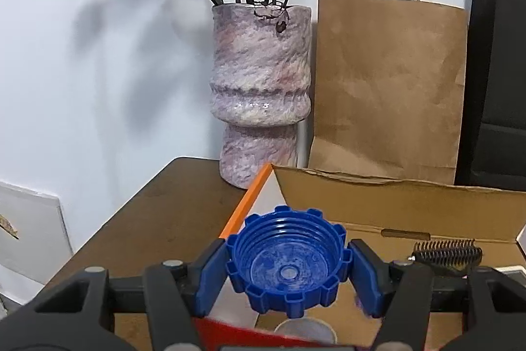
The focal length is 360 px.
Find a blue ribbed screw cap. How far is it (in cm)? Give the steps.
Location: (286, 266)
Opposite edges: (228, 276), (348, 247)
Size in the image = √((348 − 228)² + (276 − 247)²) = 123 px
Real size ≈ 4.7 cm
Depth = focal length × real size / size in the image = 360 × 4.7 / 123 = 13.8 cm
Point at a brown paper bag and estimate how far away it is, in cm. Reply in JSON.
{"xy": [388, 97], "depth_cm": 45.4}
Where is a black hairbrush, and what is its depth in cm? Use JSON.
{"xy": [445, 250], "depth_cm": 33.3}
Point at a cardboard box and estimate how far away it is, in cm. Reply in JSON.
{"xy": [407, 208], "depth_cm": 38.5}
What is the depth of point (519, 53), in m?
0.366
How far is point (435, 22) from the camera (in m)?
0.417
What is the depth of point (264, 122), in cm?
43.0
